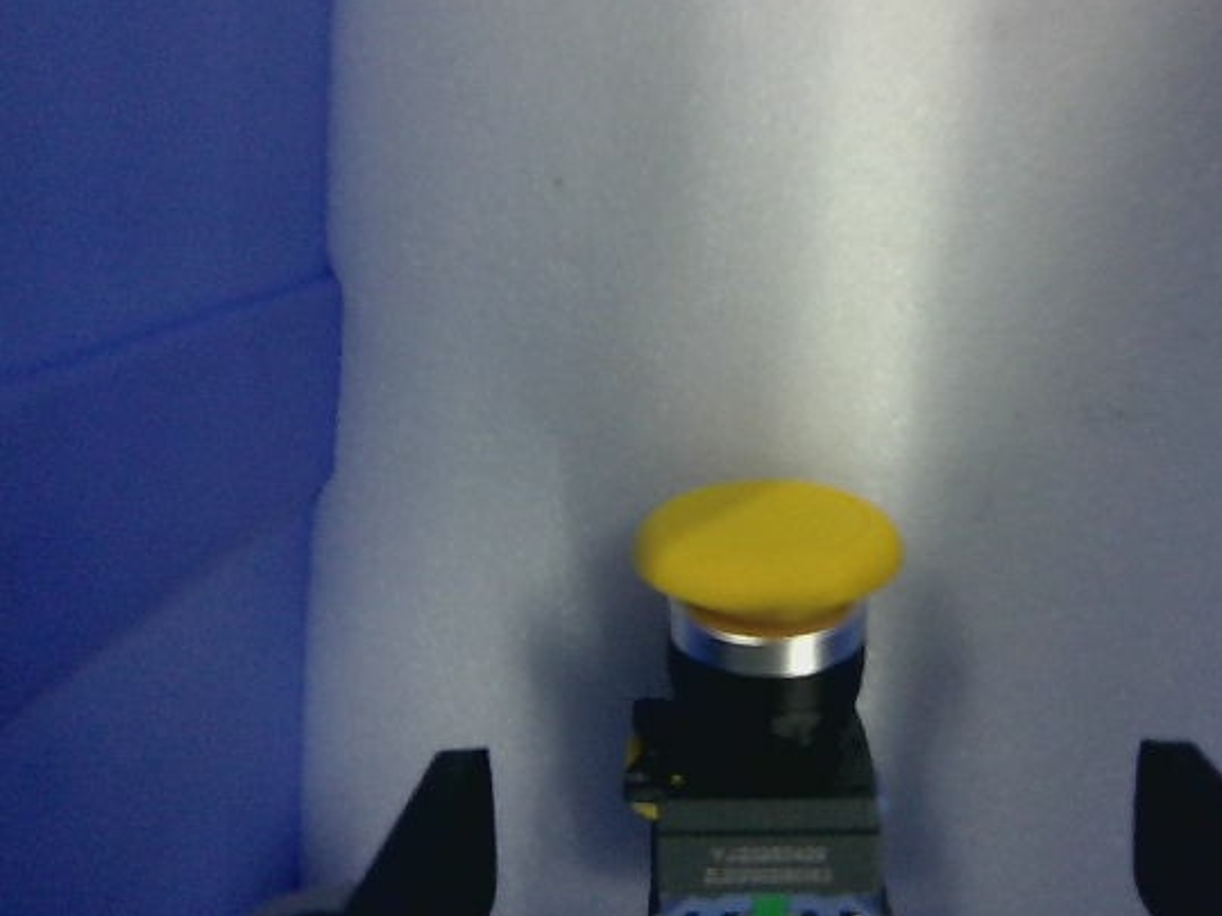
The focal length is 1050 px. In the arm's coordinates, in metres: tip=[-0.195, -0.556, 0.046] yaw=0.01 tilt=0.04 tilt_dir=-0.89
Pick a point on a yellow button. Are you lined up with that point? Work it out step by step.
Yellow button: pixel (758, 552)
Spot straight below the gripper: (807, 771)
Error right in the image ≈ -0.008 m
Error up in the image ≈ 0.035 m
Image right, in the arm's axes = (cos(yaw), sin(yaw)) = (cos(0.01), sin(0.01)) = (1.000, 0.010)
Image up, in the arm's axes = (-sin(yaw), cos(yaw)) = (-0.010, 1.000)
Move = error right · image right + error up · image up = -0.008 · (1.000, 0.010) + 0.035 · (-0.010, 1.000) = (-0.008, 0.035) m
Goal = tip + move = (-0.195, -0.556) + (-0.008, 0.035) = (-0.203, -0.521) m
Length of the move = √((-0.008)² + 0.035²) = 0.036 m
Lined up (within 0.02 m)? 0.036 ≥ 0.02, so no
